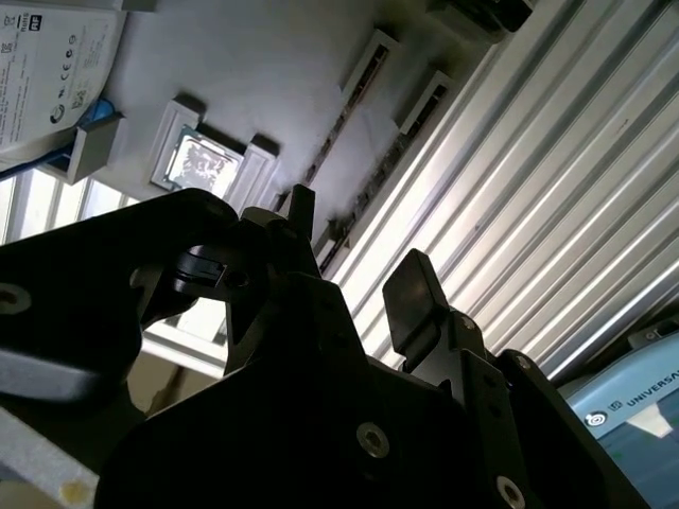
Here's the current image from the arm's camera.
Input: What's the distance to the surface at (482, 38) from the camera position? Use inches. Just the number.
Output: 9
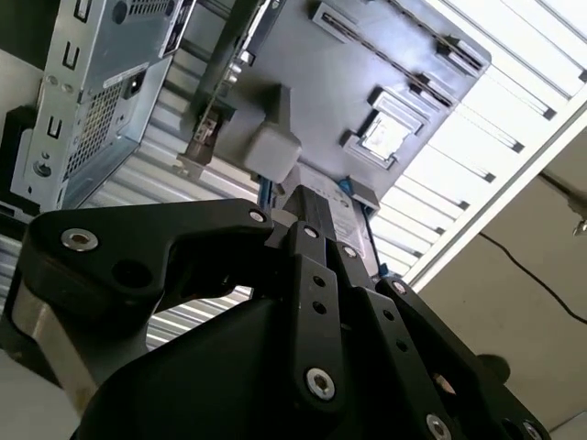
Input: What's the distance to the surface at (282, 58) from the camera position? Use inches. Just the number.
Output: 12
